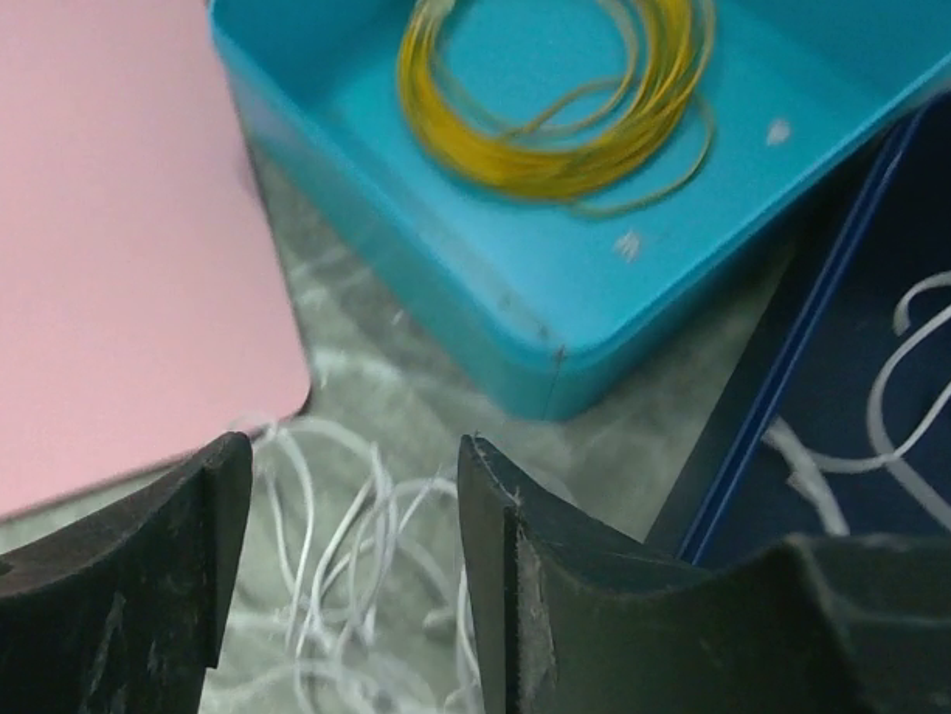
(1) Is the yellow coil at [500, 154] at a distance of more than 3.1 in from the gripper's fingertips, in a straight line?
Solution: Yes
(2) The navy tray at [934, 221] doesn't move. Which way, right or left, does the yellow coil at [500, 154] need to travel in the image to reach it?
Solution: Right
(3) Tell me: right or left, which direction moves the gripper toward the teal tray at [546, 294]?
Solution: Right
